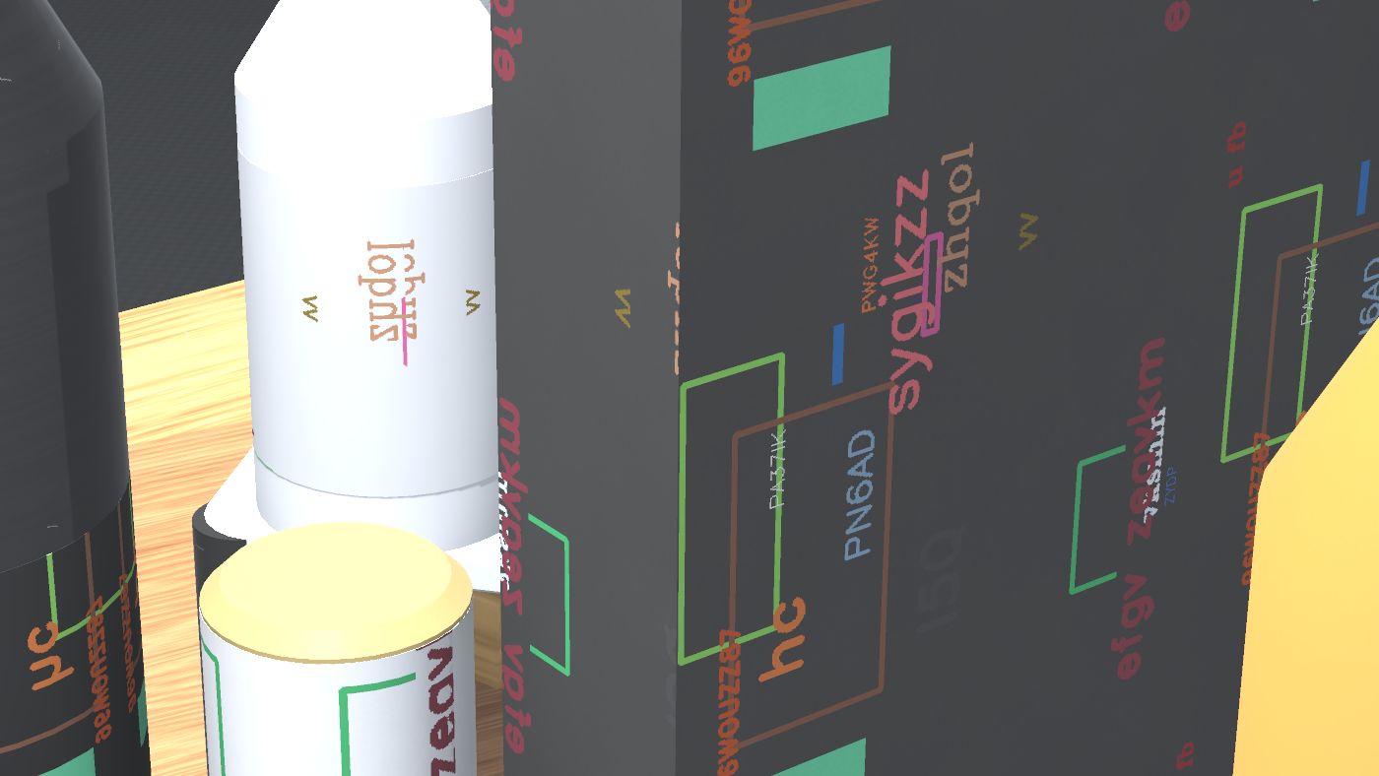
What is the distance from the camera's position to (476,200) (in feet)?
2.28

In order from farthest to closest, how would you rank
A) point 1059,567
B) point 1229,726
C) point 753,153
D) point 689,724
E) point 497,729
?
1. point 497,729
2. point 1229,726
3. point 1059,567
4. point 689,724
5. point 753,153

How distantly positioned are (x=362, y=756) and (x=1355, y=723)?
24.6 centimetres

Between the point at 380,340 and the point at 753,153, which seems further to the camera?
the point at 380,340

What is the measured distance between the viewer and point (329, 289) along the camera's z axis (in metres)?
0.70

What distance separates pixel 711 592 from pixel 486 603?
278mm

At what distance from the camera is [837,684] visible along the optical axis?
0.61 meters

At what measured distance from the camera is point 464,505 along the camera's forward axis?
72.2 cm

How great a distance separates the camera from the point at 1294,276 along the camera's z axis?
25.82 inches

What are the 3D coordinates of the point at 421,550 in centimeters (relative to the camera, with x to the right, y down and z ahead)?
(-5.3, 3.2, 64.4)

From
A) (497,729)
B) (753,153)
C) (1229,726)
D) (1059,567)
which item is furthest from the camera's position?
(497,729)

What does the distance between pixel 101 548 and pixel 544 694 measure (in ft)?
0.29

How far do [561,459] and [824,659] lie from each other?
0.204 feet

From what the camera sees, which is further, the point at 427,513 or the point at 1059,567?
the point at 427,513

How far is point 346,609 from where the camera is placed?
0.62 meters

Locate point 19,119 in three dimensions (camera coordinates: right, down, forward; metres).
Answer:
(-0.117, -0.047, 0.570)

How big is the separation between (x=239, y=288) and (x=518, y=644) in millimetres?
507

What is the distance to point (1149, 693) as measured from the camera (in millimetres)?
673

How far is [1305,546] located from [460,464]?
31.3 centimetres

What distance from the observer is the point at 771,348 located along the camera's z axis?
57.2 cm

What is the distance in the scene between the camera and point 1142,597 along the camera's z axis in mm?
661

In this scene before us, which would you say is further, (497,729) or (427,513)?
(497,729)

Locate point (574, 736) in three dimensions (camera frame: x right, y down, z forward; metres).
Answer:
(-0.022, 0.066, 0.619)
